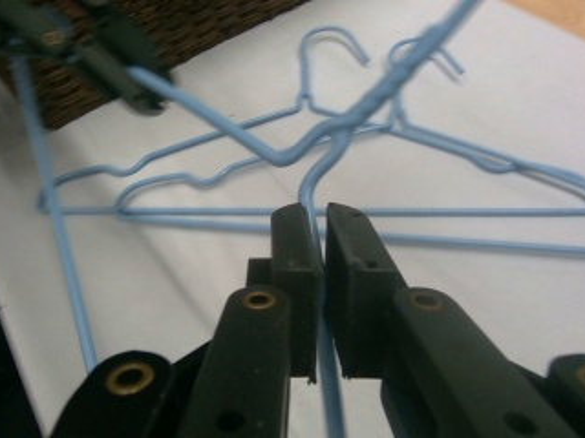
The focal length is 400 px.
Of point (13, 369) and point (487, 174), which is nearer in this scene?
point (487, 174)

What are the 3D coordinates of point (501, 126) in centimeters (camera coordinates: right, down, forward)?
(16.0, -7.1, 30.8)

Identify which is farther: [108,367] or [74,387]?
[74,387]

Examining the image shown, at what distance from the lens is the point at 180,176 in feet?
0.95

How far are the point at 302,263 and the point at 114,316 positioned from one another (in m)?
0.20

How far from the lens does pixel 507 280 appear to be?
0.803ft

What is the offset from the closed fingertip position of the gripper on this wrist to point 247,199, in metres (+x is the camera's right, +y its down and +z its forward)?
(-0.037, -0.020, 0.171)

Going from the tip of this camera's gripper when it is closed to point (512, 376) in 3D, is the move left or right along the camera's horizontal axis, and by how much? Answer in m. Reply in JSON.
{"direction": "right", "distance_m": 0.025}

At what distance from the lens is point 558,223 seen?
26.3 cm

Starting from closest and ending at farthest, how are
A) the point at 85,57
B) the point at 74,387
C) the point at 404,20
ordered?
the point at 85,57
the point at 74,387
the point at 404,20

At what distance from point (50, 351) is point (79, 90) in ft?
0.68

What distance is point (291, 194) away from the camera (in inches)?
11.22

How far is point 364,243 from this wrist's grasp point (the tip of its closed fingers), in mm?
29

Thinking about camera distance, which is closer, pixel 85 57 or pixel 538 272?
pixel 85 57

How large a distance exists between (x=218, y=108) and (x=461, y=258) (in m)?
0.22

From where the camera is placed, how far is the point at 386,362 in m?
0.08

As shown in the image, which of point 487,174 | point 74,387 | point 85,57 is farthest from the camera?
point 487,174

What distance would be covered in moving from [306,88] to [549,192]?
0.648 feet

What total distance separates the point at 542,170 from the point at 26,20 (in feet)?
1.01

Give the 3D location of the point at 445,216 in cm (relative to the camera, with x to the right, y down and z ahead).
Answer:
(10.2, -0.2, 27.0)

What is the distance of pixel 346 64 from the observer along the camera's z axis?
0.35 meters

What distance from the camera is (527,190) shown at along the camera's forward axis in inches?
10.90

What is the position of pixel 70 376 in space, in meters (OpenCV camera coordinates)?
(-0.129, 0.092, 0.225)

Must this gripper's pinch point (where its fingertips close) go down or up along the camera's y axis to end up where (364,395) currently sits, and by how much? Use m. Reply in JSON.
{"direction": "down", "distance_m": 0.088}

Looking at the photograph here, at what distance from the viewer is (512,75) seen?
0.34 meters

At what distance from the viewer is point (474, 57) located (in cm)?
35.0

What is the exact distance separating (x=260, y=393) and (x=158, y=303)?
214 millimetres
